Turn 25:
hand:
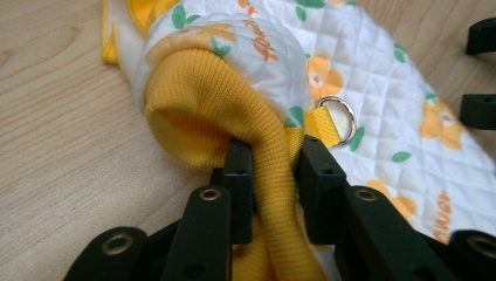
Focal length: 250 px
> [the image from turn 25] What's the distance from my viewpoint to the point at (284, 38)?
10.1 centimetres
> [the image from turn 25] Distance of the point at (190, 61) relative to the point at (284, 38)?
4.3 centimetres
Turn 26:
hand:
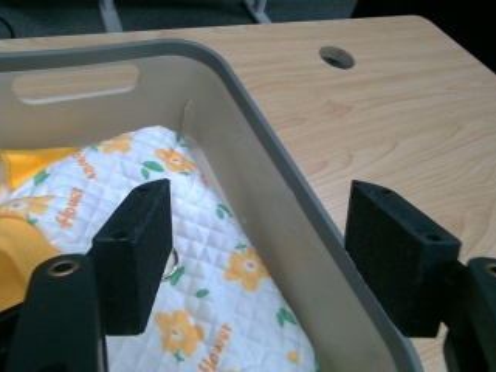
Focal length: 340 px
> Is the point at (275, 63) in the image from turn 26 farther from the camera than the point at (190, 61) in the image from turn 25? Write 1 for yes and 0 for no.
1
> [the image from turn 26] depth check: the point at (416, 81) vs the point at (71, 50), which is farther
the point at (416, 81)
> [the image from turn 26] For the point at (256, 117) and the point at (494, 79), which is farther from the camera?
the point at (494, 79)
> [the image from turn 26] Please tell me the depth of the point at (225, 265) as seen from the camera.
21.3 centimetres
